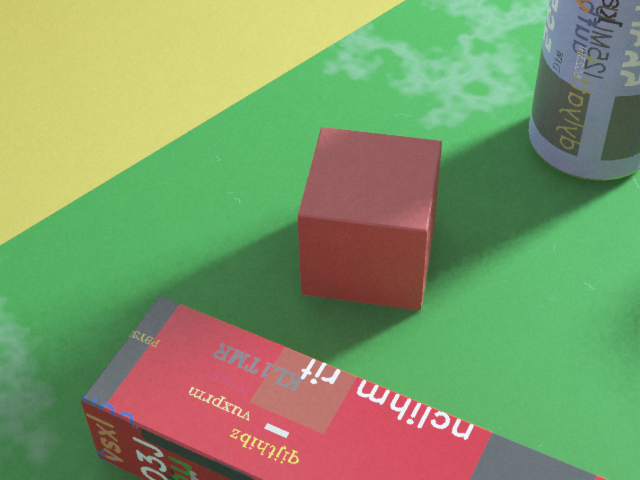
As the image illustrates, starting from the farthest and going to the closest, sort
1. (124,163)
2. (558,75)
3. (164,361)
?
(124,163) > (558,75) > (164,361)

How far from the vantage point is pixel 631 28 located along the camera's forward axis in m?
0.419

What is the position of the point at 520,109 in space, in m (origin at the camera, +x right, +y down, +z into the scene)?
(0.088, -0.057, 0.513)

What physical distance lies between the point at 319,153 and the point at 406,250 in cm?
5.0

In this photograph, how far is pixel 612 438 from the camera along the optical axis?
0.404 meters

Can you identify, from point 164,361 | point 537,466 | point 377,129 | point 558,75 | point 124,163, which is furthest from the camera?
point 124,163

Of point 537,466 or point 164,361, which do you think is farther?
point 164,361

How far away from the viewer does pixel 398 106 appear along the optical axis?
0.516 meters

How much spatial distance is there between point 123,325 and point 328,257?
0.270ft

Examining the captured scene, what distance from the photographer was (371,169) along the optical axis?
0.427 meters

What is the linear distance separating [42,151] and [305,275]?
1.195 m

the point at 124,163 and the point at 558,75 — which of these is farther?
the point at 124,163

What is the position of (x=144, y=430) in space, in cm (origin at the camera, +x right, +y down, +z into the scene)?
(-5.5, 6.0, 36.7)

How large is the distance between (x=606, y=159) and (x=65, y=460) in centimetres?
24.0

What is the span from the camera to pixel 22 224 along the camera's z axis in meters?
1.482

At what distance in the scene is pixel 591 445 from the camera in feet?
1.320

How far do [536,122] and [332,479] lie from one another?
196mm

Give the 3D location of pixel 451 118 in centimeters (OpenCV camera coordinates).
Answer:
(5.8, -5.3, 51.0)

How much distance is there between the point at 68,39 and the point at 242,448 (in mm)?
1448

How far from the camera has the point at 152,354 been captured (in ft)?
1.261

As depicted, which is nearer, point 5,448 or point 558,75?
point 5,448

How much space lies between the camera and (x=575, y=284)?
0.449 metres

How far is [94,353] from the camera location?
432mm
